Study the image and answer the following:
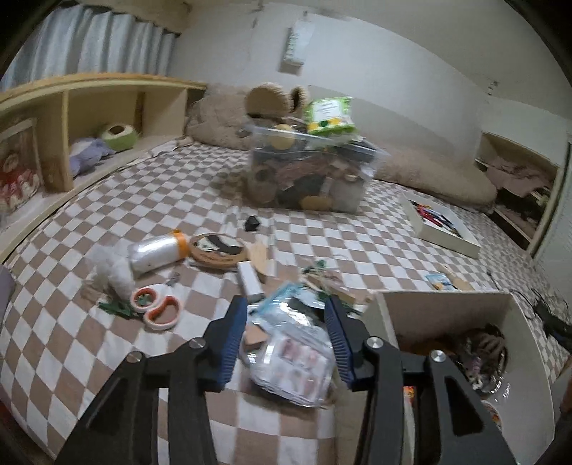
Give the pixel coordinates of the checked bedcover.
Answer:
(72, 343)

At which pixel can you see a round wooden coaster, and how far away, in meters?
(217,249), 0.335 meters

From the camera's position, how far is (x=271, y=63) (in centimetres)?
94.6

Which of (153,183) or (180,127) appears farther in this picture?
(180,127)

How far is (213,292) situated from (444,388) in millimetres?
273

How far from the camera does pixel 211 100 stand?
85.6 centimetres

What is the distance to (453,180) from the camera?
3.095ft

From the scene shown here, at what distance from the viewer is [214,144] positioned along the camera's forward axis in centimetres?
88.9

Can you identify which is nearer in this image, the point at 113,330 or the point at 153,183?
the point at 113,330

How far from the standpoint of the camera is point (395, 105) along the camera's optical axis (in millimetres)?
1049

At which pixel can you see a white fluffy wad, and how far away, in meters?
[114, 274], 0.195 meters

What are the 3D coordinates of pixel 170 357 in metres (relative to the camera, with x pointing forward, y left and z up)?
(0.069, 0.044, -0.044)

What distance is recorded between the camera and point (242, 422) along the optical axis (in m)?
0.145

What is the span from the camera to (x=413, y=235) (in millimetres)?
570

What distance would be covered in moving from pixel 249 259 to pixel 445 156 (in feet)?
5.422

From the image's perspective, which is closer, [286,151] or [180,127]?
[286,151]

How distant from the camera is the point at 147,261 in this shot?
249mm

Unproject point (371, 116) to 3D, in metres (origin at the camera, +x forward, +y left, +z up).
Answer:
(1.104, -0.538, 0.794)

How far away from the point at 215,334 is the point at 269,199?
48.8cm

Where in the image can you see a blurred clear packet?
(297, 361)

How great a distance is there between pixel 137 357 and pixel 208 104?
3.659ft

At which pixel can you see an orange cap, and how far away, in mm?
(181,244), 289 mm

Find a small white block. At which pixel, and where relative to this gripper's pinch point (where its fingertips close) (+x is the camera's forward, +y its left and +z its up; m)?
[250,281], offset (0.157, 0.044, -0.014)
